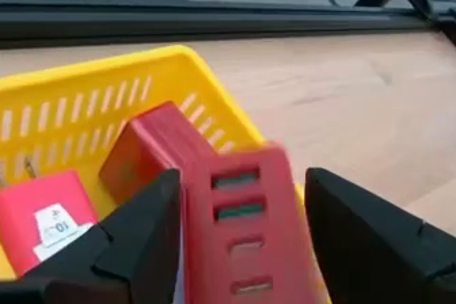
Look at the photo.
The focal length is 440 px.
What is the current distance between the fingertips and the red block at pixel [253, 297]? Give it in cm. Roughly is fine. Return JSON.
=> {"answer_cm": 3}
